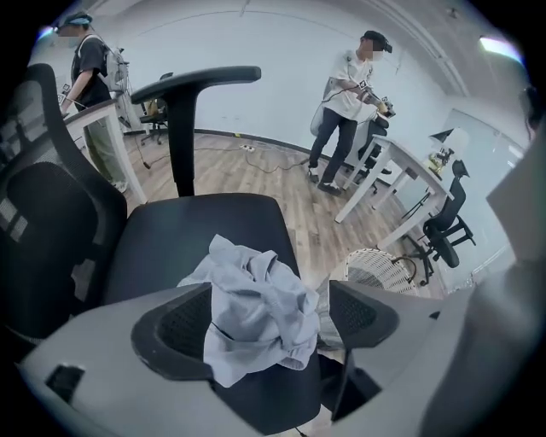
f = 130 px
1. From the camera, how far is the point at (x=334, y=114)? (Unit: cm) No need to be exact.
approx. 98 centimeters
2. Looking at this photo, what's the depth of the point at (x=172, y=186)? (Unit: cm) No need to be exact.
approx. 96 centimeters
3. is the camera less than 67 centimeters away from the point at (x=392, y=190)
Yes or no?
no
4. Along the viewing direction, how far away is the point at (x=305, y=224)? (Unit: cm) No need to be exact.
approx. 100 centimeters
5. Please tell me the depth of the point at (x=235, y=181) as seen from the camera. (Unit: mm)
approx. 1169 millimeters
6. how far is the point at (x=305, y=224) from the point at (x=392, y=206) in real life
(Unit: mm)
approx. 1939 millimeters
